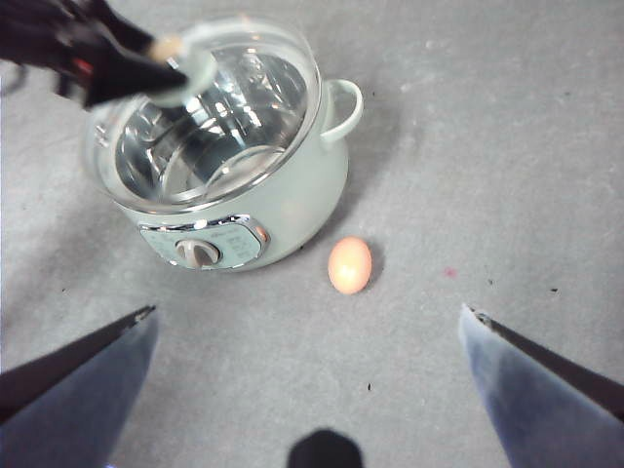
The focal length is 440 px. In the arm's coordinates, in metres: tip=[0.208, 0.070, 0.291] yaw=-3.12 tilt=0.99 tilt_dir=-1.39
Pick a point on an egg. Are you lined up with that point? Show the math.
Egg: at (350, 264)
Spot straight below the gripper: (395, 456)
Error right in the image ~ -0.024 m
Error up in the image ~ 0.156 m
Image right, in the arm's axes = (cos(yaw), sin(yaw)) = (cos(-3.12), sin(-3.12)) = (-1.000, -0.022)
Image up, in the arm's axes = (-sin(yaw), cos(yaw)) = (0.022, -1.000)
Move = error right * image right + error up * image up = -0.024 * (-1.000, -0.022) + 0.156 * (0.022, -1.000) = (0.027, -0.155) m
New position = tip + move = (0.208, 0.070) + (0.027, -0.155) = (0.235, -0.085) m
Length of the move = sqrt(0.027**2 + (-0.155)**2) = 0.157 m
Lined up (within 0.02 m)? 0.157 >= 0.02, so no
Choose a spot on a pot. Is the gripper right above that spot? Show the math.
Pot: at (293, 209)
Spot straight below the gripper: (395, 456)
Error right in the image ~ -0.069 m
Error up in the image ~ 0.197 m
Image right, in the arm's axes = (cos(yaw), sin(yaw)) = (cos(-3.12), sin(-3.12)) = (-1.000, -0.022)
Image up, in the arm's axes = (-sin(yaw), cos(yaw)) = (0.022, -1.000)
Move = error right * image right + error up * image up = -0.069 * (-1.000, -0.022) + 0.197 * (0.022, -1.000) = (0.073, -0.195) m
New position = tip + move = (0.208, 0.070) + (0.073, -0.195) = (0.281, -0.125) m
Length of the move = sqrt(0.073**2 + (-0.195)**2) = 0.208 m
Lined up (within 0.02 m)? 0.208 >= 0.02, so no
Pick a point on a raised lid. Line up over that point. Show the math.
Raised lid: at (245, 97)
Spot straight below the gripper: (395, 456)
Error right in the image ~ -0.127 m
Error up in the image ~ 0.353 m
Image right, in the arm's axes = (cos(yaw), sin(yaw)) = (cos(-3.12), sin(-3.12)) = (-1.000, -0.022)
Image up, in the arm's axes = (-sin(yaw), cos(yaw)) = (0.022, -1.000)
Move = error right * image right + error up * image up = -0.127 * (-1.000, -0.022) + 0.353 * (0.022, -1.000) = (0.135, -0.350) m
New position = tip + move = (0.208, 0.070) + (0.135, -0.350) = (0.343, -0.280) m
Length of the move = sqrt(0.135**2 + (-0.350)**2) = 0.375 m
Lined up before moving (within 0.02 m)? 0.375 >= 0.02, so no
